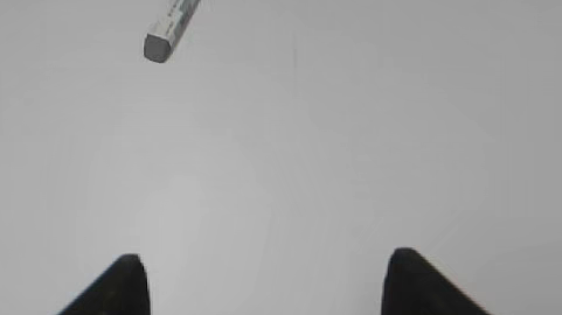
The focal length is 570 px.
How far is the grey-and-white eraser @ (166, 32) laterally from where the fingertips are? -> 0.06 m left
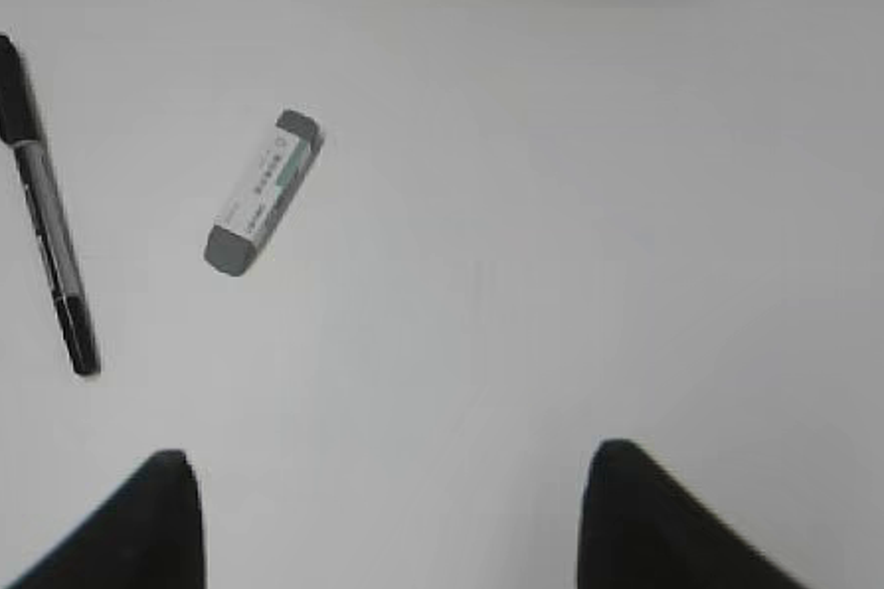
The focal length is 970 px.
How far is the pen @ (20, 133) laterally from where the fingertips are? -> 0.13 m left
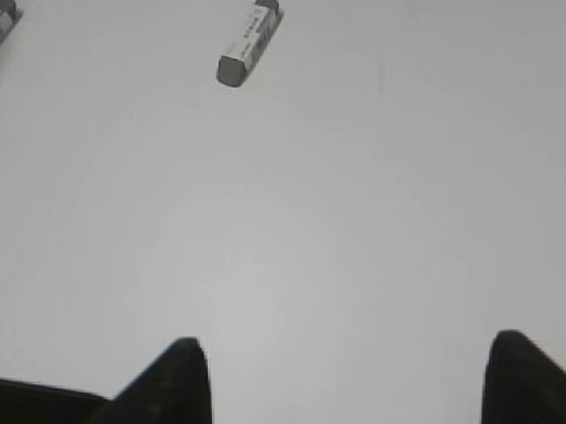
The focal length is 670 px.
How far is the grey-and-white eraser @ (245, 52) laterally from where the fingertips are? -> 0.06 m left
